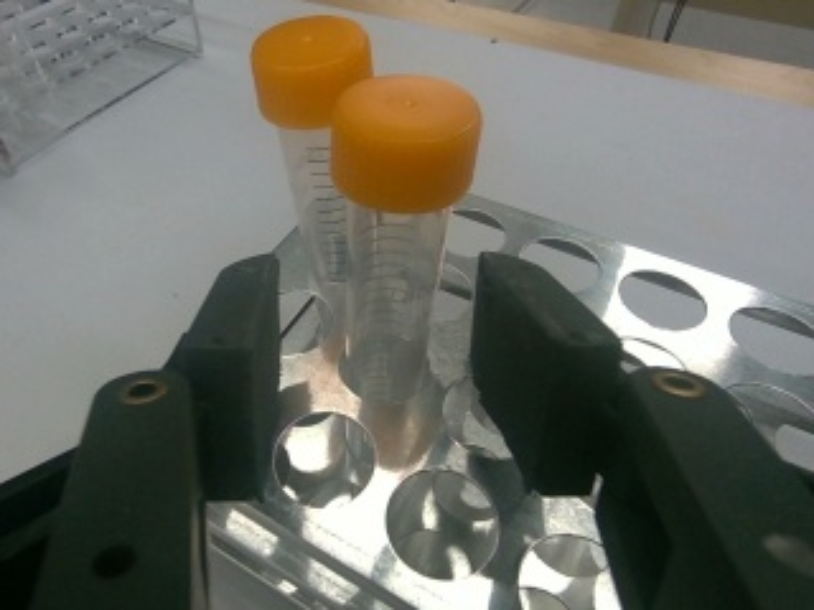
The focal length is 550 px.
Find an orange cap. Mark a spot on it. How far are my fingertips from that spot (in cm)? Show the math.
Where the fingertips would meet: pixel (381, 347), depth ≈ 11.2 cm
Orange cap: pixel (314, 52), depth ≈ 9.1 cm
Forward = object depth - fingertip depth = 9.1 - 11.2 = -2.1 cm
Right of the fingertips ≈ -1.3 cm
Down from the fingertips ≈ -5.0 cm
Distance = √(forward² + right² + down²) = √((-2.1)² + (-1.3)² + (-5.0)²) = 5.6 cm
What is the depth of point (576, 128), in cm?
30.0
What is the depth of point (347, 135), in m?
0.074
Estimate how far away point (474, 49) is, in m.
0.363
